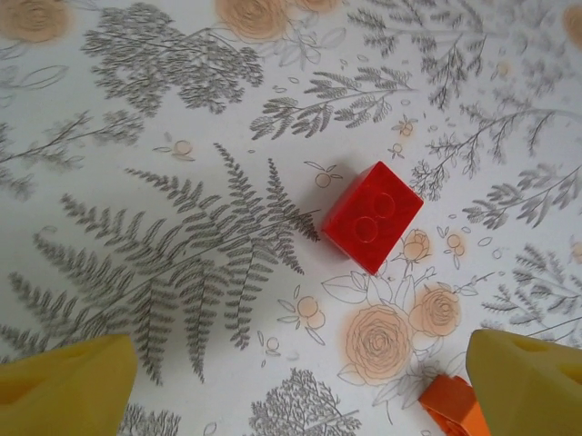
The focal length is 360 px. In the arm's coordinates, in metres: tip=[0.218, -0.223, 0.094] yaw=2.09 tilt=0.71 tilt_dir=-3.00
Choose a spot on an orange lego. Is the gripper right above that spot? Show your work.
Orange lego: pixel (449, 400)
Going straight down, the gripper lands at: (249, 323)
Gap right in the image ≈ 0.095 m
Gap up in the image ≈ -0.039 m
Image right, in the arm's axes = (cos(yaw), sin(yaw)) = (cos(2.09), sin(2.09)) = (-0.496, 0.868)
Image up, in the arm's axes = (-sin(yaw), cos(yaw)) = (-0.868, -0.496)
Move = gap right * image right + gap up * image up = 0.095 * (-0.496, 0.868) + (-0.039) * (-0.868, -0.496) = (-0.013, 0.102) m
New position = tip + move = (0.218, -0.223) + (-0.013, 0.102) = (0.205, -0.121) m
Distance to move = sqrt((-0.013)^2 + 0.102^2) = 0.103 m
Lined up (within 0.02 m)? 0.103 >= 0.02, so no
